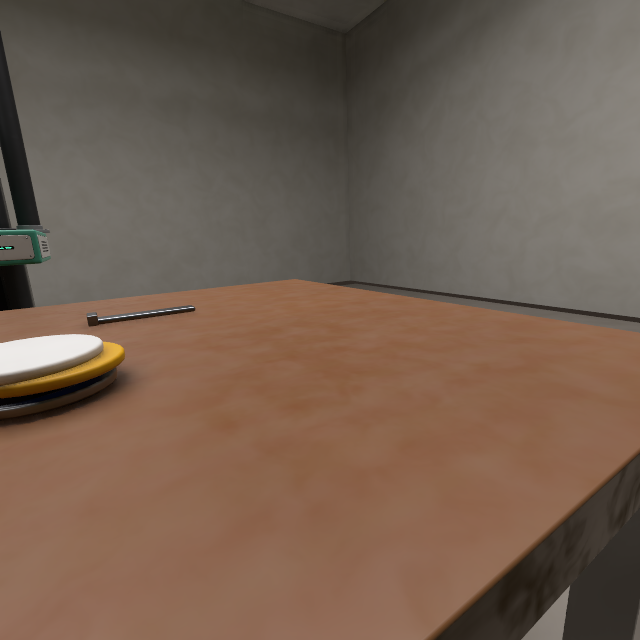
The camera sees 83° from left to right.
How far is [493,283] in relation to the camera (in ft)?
16.54

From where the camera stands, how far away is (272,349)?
0.43 m

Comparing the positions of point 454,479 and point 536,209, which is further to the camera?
point 536,209

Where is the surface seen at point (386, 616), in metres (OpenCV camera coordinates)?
(0.023, 0.104, 0.127)

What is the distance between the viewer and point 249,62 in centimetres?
590.2

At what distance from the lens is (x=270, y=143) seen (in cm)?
631.9

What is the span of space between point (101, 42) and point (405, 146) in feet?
14.93

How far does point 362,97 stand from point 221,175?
300.7 cm

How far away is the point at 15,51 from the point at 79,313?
19.318 ft

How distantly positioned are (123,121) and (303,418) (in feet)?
20.60

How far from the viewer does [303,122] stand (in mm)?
6585

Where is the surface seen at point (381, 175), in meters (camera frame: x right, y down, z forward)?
(1.107, -2.602, 6.525)

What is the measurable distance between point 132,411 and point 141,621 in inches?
7.30

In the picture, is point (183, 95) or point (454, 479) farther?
point (183, 95)

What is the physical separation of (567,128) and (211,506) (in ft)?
17.21

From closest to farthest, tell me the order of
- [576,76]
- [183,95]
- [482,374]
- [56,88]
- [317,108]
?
[482,374]
[576,76]
[56,88]
[183,95]
[317,108]

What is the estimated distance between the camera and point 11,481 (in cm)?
20.8

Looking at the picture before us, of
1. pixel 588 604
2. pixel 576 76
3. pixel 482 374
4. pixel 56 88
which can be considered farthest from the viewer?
pixel 56 88

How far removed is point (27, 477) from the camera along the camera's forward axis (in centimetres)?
21.1

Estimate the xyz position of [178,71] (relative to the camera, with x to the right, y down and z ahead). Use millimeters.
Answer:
(-2101, -3689, 5380)

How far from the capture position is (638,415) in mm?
252

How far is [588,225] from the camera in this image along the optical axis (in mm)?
3997

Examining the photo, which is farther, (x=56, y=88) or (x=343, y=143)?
(x=343, y=143)
